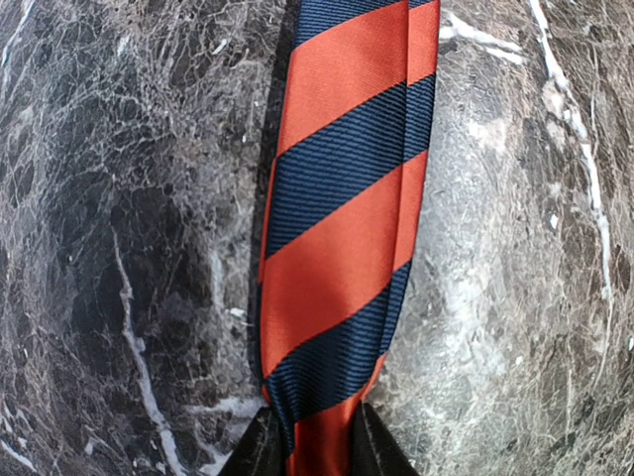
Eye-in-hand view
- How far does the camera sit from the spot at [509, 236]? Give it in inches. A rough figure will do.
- roughly 4 inches
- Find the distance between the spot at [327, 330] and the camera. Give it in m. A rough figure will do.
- roughly 0.08 metres
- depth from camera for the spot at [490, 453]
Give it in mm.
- roughly 94 millimetres
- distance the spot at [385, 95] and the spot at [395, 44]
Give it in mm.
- roughly 18 millimetres
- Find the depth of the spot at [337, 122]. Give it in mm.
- roughly 83 millimetres
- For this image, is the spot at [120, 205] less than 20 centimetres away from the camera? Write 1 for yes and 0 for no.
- 1
